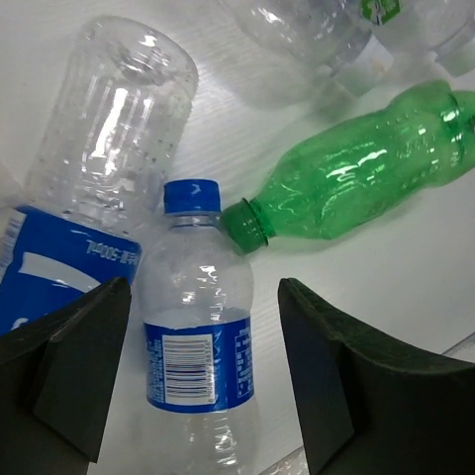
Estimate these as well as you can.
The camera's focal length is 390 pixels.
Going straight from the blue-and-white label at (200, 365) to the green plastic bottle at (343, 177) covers 13.1 centimetres.
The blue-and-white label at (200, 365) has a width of 5.1 centimetres.
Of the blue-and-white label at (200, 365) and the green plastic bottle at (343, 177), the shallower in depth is the blue-and-white label.
